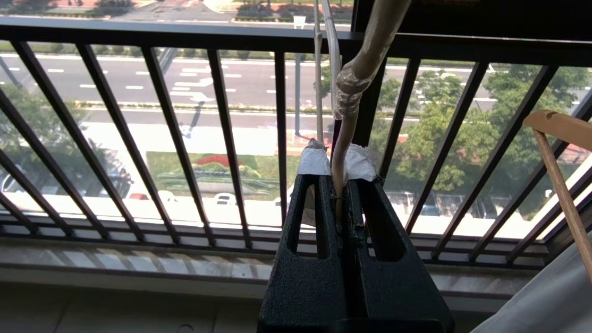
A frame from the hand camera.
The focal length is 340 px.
d_depth(point <75, 298>, point <224, 235>) (centimeters)	20
farthest of point <224, 246> and point <47, 295>	point <47, 295>
camera-to-point <105, 303> distance (centimeters)	142
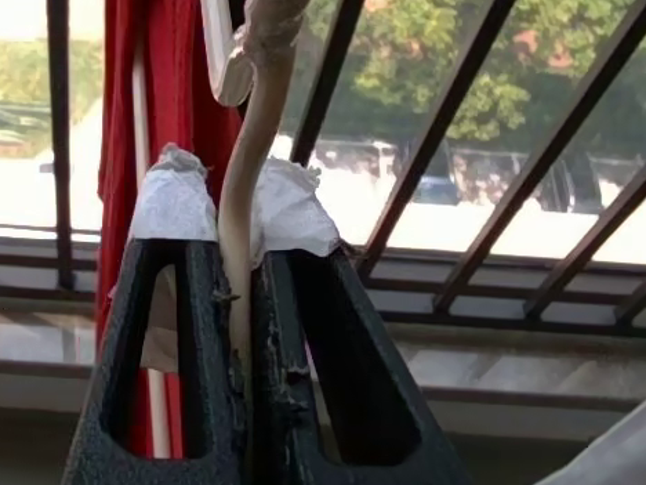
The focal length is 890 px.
camera-to-point <595, 369> distance (centimeters)	131
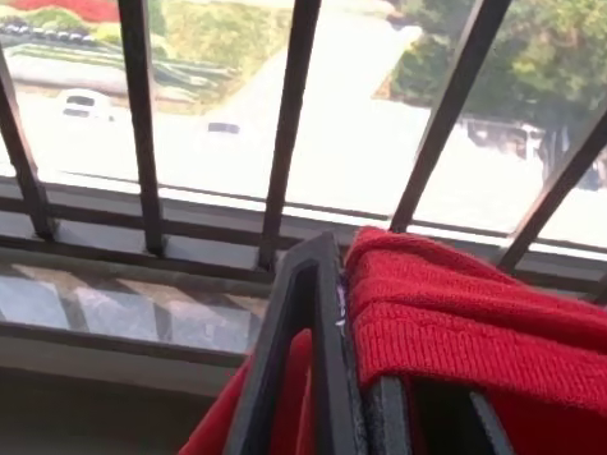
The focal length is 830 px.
camera-to-point <63, 300> distance (centimeters)	99
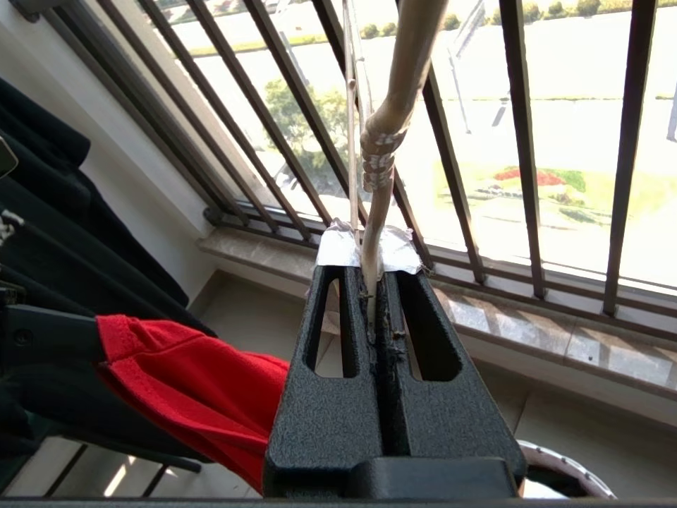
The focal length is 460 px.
camera-to-point <546, 476> distance (centimeters)	79
